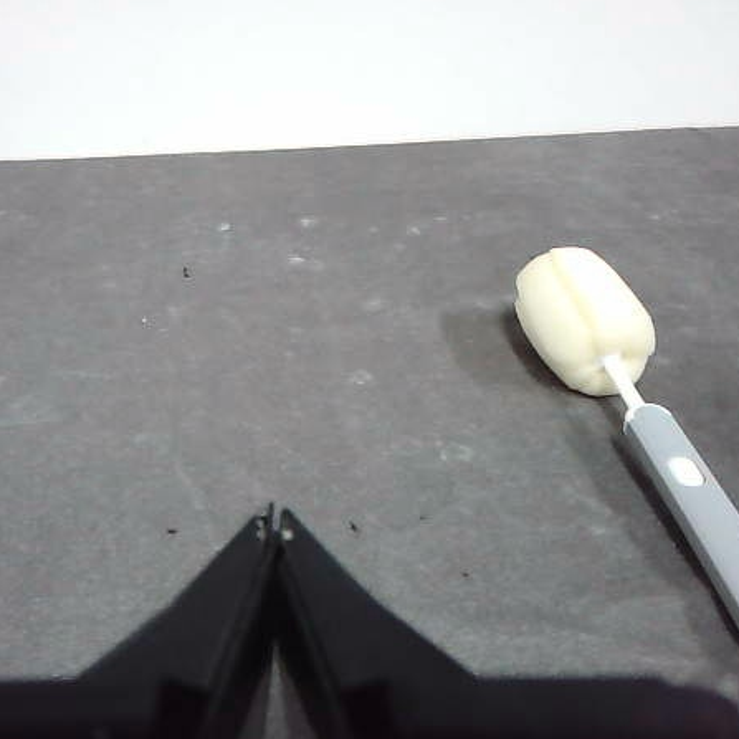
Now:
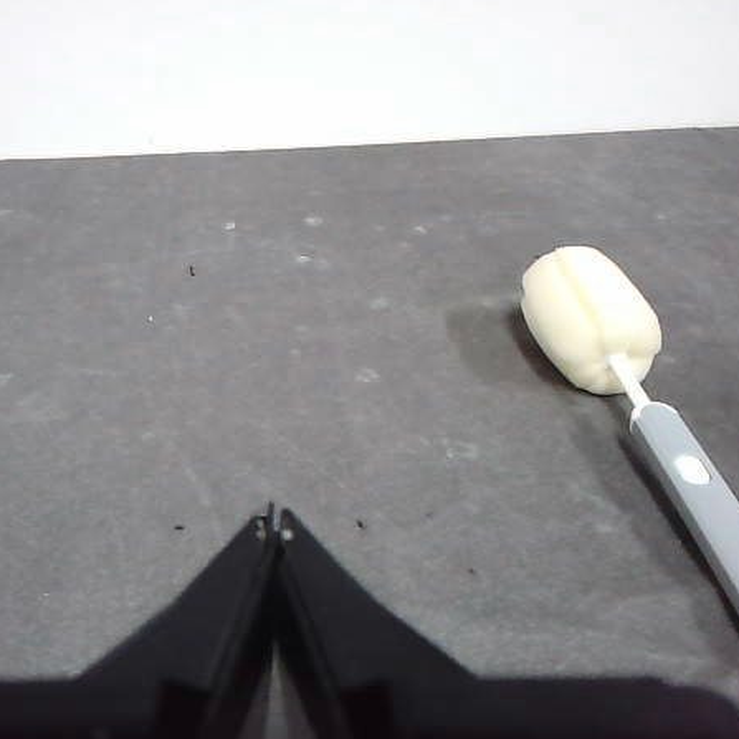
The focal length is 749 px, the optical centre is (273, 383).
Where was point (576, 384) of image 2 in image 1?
[570, 385]
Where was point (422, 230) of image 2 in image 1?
[416, 231]
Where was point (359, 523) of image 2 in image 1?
[352, 526]
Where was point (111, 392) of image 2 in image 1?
[104, 395]
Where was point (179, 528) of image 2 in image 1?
[171, 532]
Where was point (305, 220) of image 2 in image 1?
[299, 221]
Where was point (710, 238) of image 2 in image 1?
[704, 239]
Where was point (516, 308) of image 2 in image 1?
[510, 309]
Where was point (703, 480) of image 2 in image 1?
[696, 481]
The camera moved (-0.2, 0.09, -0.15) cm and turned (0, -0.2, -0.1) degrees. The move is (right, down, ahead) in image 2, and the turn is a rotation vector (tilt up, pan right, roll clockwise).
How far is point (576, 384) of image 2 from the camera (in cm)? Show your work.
Same point in image 1: (570, 385)
Lens distortion: small
Corrected for the turn = (570, 385) rotated by (0, 0.2, 0.1) degrees = (573, 386)
Disparity in x = 573 − 576 = -3 px, too small to triangulate
Depth ≈ 36.8 cm
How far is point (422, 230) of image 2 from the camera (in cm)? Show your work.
Same point in image 1: (416, 231)
Lens distortion: small
Corrected for the turn = (416, 231) rotated by (0, 0.2, 0.1) degrees = (419, 231)
Disparity in x = 419 − 422 = -3 px, too small to triangulate
Depth ≈ 54.7 cm
